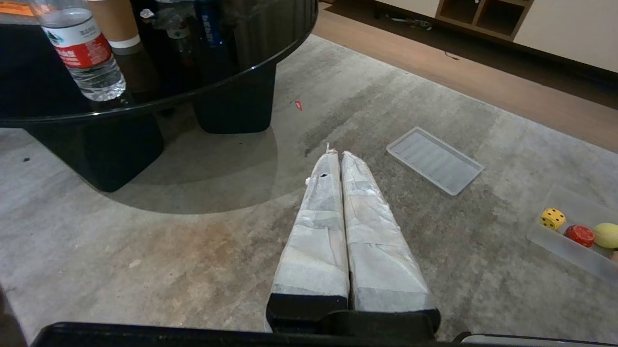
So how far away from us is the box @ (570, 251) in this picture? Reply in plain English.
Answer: The depth is 79.8cm.
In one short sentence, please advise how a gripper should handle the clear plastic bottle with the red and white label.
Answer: Grip it gently around the middle and keep it upright, so that it is neither crushed nor tipped over.
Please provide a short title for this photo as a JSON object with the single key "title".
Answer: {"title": "Robot Gripper Above a Grey Floor Beside a Dark Round Table"}
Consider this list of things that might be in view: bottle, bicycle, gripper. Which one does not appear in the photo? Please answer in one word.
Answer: Bicycle
